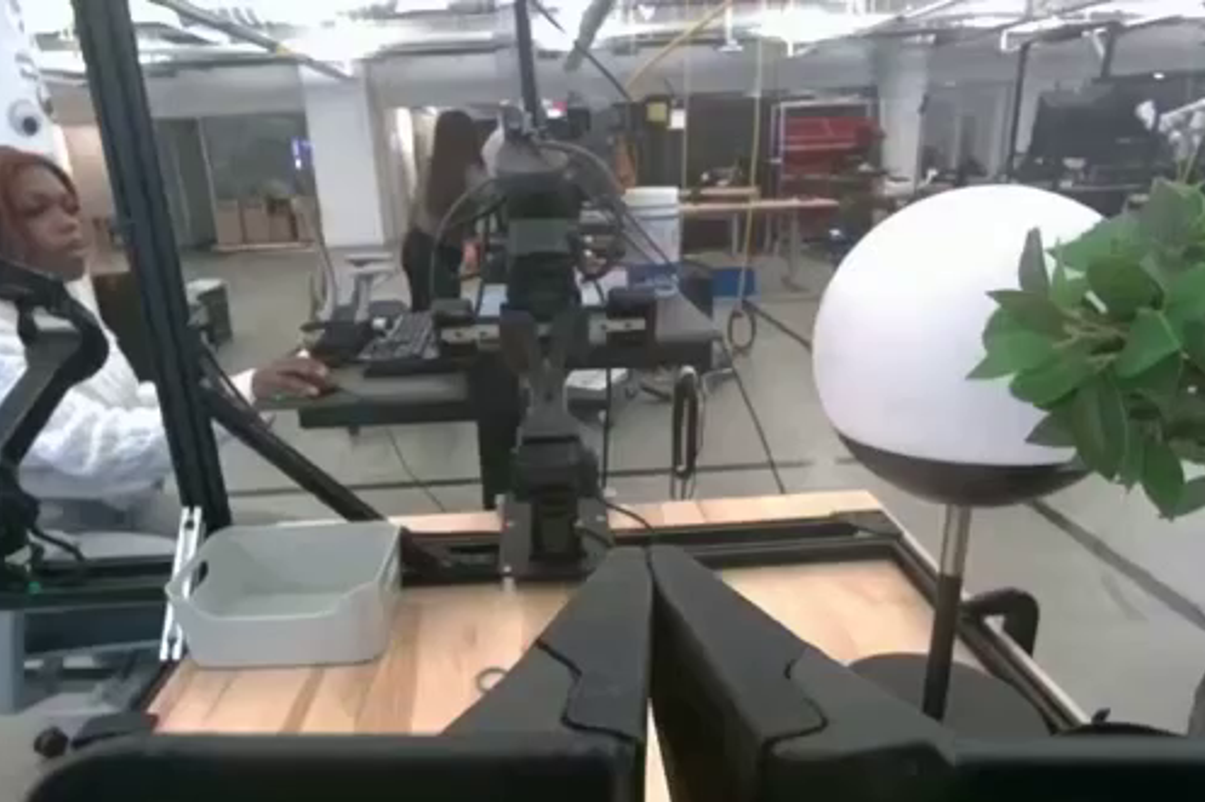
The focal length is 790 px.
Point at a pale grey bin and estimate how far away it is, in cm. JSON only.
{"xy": [316, 565], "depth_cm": 80.3}
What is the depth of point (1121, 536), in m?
2.606
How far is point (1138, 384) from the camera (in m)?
0.384
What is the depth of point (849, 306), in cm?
48.5
